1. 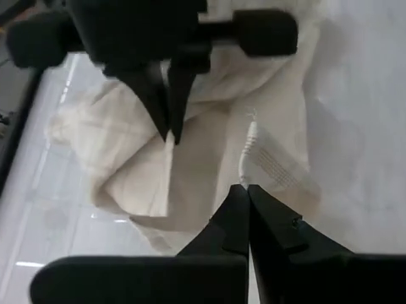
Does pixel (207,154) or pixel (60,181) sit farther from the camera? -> Pixel (60,181).
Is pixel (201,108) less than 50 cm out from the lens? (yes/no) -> Yes.
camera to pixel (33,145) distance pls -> 50.5 cm.
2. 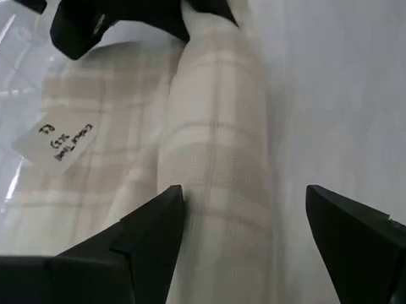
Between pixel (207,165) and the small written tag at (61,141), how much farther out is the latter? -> 9.6 cm.
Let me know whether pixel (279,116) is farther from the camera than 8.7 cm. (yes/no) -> Yes.
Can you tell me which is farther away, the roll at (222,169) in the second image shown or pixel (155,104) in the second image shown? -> Pixel (155,104) in the second image shown.
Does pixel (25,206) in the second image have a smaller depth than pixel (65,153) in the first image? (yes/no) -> Yes.
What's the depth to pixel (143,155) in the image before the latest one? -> 25.5 cm.
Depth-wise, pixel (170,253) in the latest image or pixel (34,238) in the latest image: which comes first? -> Pixel (170,253) in the latest image.
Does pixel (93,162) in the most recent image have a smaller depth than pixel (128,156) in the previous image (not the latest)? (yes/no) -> Yes.
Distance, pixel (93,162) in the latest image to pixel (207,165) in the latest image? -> 12.0 cm.
